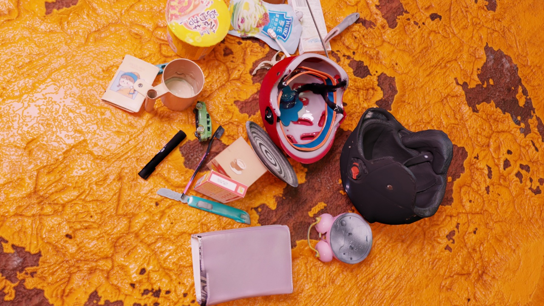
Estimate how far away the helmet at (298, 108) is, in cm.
89.8
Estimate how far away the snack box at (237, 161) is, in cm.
84.4
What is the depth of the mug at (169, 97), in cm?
82.0
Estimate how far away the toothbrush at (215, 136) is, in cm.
85.8
